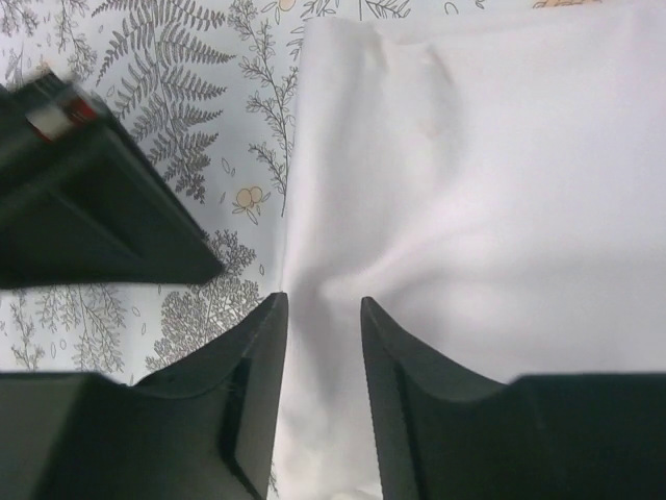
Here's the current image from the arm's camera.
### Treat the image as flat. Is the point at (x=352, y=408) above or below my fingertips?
Below.

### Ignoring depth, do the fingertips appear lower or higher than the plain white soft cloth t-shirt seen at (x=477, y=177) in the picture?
Lower.

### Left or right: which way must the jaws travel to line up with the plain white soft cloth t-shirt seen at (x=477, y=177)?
Right.

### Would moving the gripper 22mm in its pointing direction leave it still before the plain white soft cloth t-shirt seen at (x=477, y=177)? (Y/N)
Y.

